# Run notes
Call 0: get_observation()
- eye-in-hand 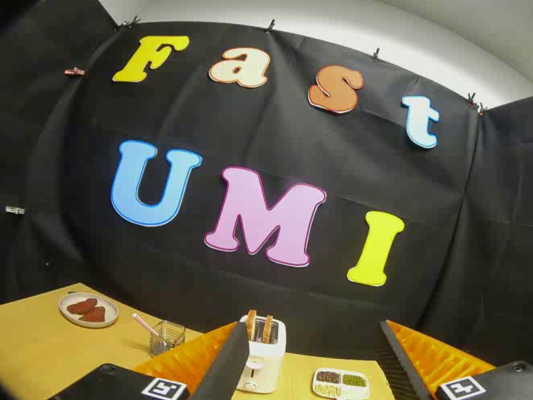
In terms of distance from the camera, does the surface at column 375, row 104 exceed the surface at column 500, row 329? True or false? True
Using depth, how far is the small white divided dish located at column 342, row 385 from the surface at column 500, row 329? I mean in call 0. 56cm
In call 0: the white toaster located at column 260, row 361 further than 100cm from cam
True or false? False
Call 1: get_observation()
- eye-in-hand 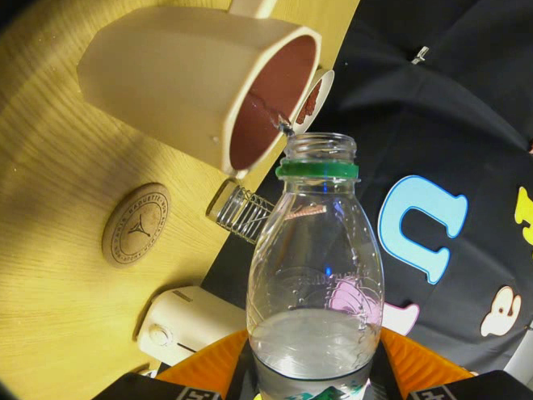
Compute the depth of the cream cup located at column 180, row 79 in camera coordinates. 6cm
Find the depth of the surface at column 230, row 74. 6cm
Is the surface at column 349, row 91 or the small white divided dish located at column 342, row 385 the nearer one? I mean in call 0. The small white divided dish located at column 342, row 385
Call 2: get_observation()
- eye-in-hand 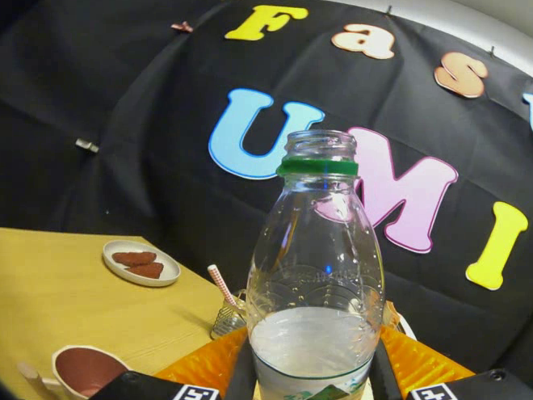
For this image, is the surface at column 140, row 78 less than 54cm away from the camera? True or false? False
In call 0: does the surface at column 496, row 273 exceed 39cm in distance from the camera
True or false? True
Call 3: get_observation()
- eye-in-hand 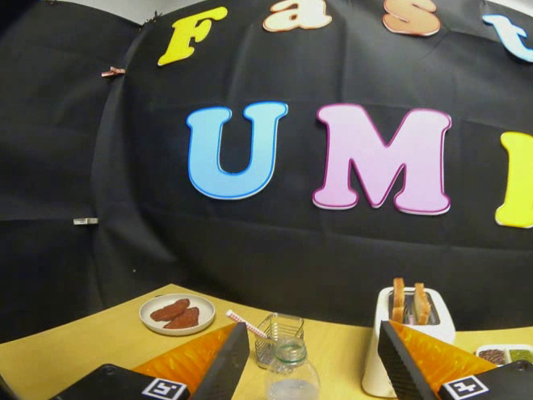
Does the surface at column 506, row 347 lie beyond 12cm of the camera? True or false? True
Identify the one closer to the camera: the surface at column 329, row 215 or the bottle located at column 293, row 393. The bottle located at column 293, row 393
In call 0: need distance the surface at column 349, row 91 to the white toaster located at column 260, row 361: 104cm
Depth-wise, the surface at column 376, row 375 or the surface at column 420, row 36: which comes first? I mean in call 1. The surface at column 376, row 375
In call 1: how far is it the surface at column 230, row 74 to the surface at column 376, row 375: 14cm
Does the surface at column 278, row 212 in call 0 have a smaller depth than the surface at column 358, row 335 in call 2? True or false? False
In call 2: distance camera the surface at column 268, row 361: 9cm
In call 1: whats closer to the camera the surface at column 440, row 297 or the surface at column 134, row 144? The surface at column 134, row 144
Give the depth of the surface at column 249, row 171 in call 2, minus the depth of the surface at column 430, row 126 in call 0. -15cm
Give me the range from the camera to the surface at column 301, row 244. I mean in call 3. 66cm
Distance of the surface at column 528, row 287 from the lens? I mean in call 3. 43cm
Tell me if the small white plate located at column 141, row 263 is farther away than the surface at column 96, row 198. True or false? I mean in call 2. False
